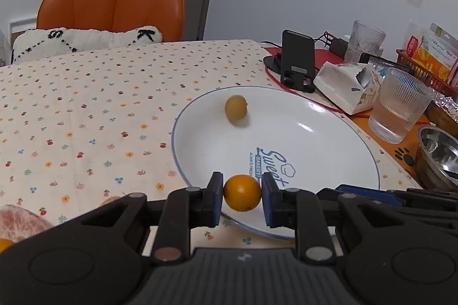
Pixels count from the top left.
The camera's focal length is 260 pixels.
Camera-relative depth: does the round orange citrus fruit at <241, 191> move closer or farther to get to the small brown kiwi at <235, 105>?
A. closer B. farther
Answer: B
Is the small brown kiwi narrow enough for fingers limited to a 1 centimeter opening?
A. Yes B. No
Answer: B
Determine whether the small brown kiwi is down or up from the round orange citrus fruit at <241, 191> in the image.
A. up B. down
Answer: A
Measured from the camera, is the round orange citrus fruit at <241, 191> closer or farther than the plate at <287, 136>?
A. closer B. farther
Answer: A
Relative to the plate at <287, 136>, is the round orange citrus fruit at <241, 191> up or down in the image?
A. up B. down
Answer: B
